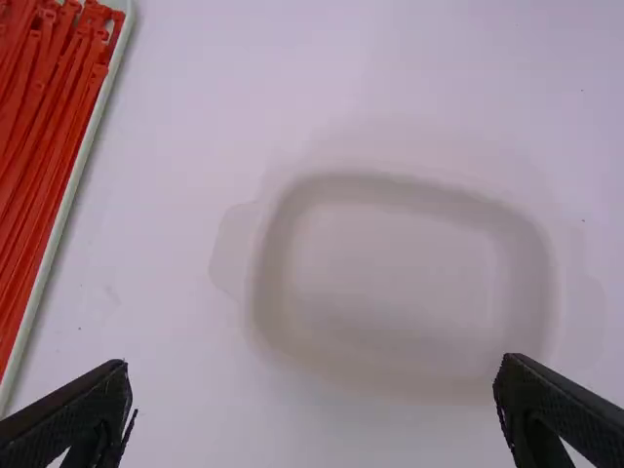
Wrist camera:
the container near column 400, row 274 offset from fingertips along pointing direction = 16 cm.
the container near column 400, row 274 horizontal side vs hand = Right.
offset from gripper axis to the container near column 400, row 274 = Right by 6 cm; down by 7 cm.
